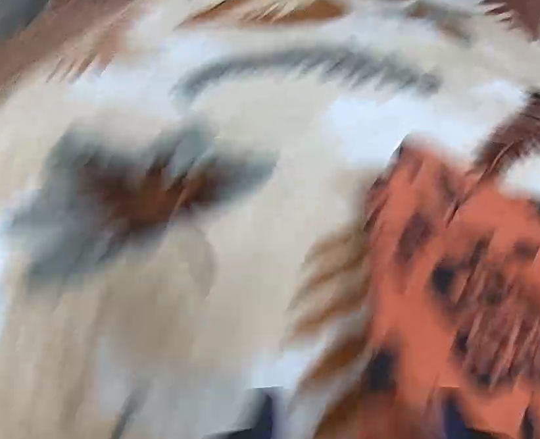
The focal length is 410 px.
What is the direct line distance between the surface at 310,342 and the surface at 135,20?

37.4 cm

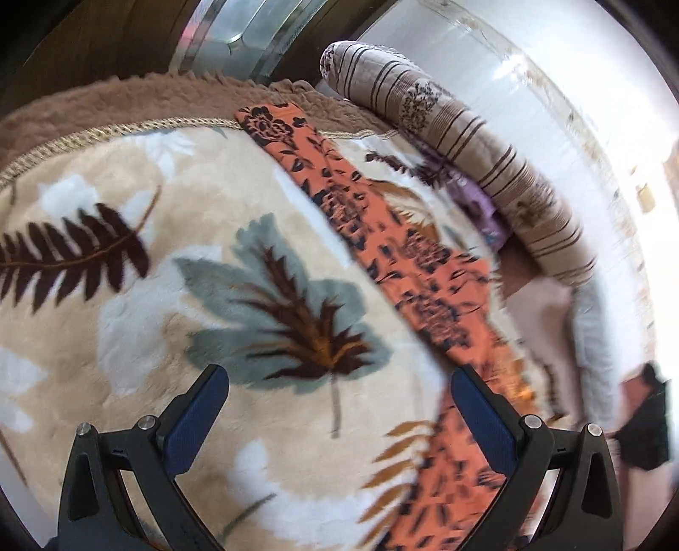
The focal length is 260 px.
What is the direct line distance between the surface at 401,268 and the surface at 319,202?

11.4 cm

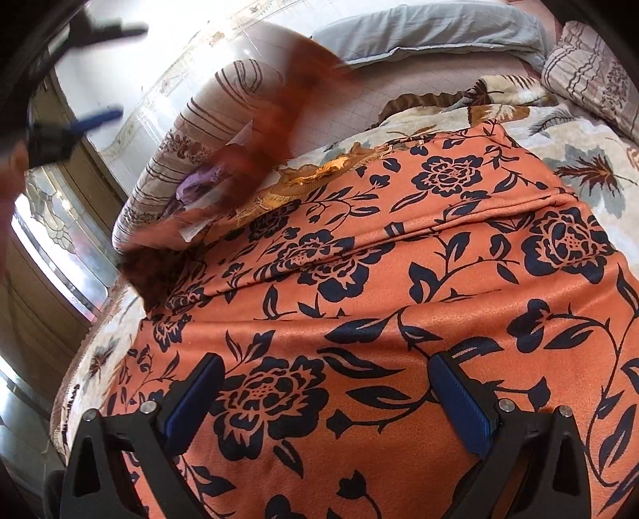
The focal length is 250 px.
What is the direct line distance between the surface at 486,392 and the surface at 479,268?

8.0 cm

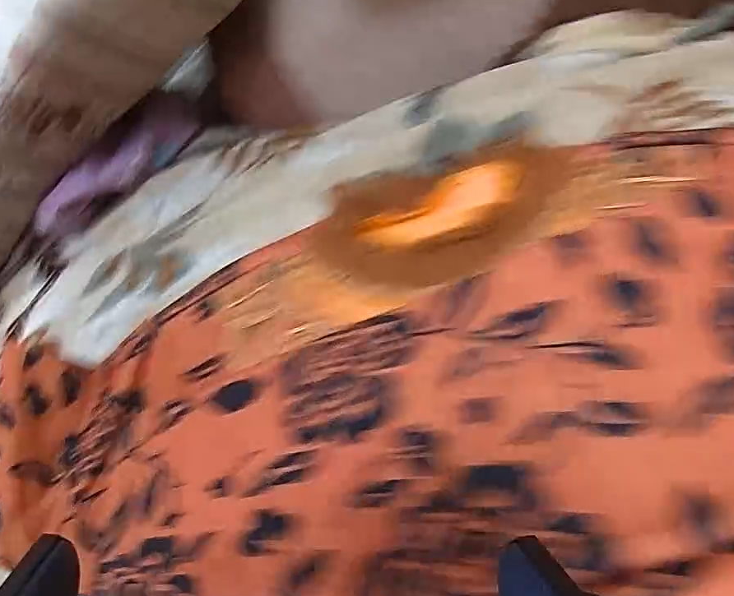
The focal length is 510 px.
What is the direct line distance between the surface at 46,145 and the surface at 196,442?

37.5 cm

